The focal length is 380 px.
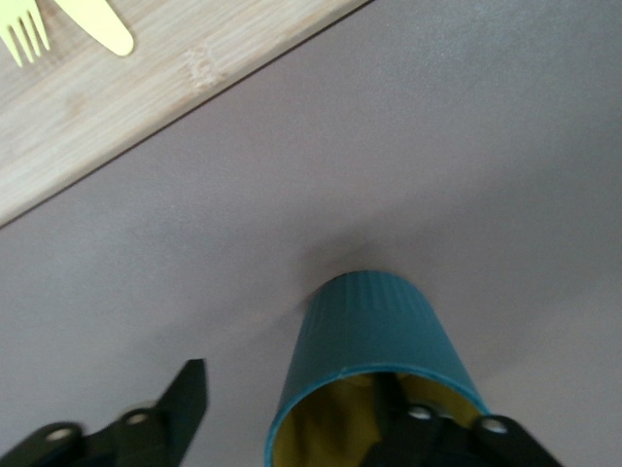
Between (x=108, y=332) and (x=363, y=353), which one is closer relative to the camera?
(x=363, y=353)

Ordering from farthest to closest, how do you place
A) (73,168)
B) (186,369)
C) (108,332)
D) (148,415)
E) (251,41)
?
1. (108,332)
2. (73,168)
3. (251,41)
4. (186,369)
5. (148,415)

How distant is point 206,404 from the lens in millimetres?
155

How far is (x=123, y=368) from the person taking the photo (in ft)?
0.78

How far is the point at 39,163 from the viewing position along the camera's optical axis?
19.7 centimetres

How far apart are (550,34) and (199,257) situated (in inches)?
8.23

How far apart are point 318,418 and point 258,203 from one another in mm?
113

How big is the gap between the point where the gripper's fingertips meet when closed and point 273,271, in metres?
0.06

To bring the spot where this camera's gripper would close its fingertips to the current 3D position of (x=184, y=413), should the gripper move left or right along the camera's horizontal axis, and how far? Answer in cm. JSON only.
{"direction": "left", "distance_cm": 3.3}

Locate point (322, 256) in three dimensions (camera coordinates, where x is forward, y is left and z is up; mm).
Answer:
(209, -5, -12)

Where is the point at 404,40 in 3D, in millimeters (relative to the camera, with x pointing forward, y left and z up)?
(179, -44, 93)

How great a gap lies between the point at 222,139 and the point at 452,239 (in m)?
0.13

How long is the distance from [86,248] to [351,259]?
155 mm

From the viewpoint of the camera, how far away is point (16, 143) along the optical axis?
19.5 cm

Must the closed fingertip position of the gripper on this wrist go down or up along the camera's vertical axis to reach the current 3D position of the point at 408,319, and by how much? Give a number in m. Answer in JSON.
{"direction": "up", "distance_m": 0.025}

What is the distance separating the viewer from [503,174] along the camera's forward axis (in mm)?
191

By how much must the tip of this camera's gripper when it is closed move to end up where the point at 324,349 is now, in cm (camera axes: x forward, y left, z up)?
(-2.6, -1.5, 1.8)

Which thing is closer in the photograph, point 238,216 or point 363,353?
point 363,353

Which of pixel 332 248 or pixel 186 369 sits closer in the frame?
pixel 186 369

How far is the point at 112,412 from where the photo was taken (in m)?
0.25

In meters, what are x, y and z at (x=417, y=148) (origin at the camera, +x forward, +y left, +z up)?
(0.191, -0.053, 0.044)

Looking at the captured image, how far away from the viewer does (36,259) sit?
224 mm

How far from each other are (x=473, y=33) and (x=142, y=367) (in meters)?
0.26

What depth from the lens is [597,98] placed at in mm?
178

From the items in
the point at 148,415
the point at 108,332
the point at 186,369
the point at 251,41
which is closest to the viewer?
the point at 148,415

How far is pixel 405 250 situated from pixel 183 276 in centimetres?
12.8

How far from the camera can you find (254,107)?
0.19 meters
